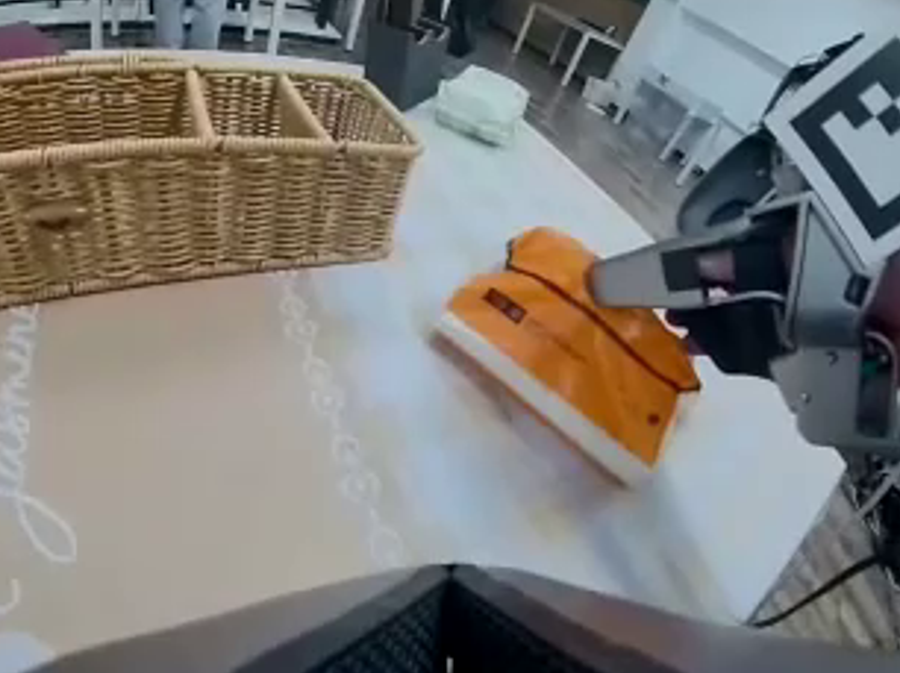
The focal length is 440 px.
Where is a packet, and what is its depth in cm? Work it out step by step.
Position in the image: (572, 354)
Opposite edges: (489, 274), (673, 421)
Size in the image = √((673 − 489)² + (421 − 274)²) = 236 px
Real size ≈ 13.7 cm
Distance = focal length × real size ÷ size in the image = 440 × 13.7 ÷ 236 = 25.5 cm
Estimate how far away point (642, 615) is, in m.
0.074
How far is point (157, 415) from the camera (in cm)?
18.9
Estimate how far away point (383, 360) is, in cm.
26.1
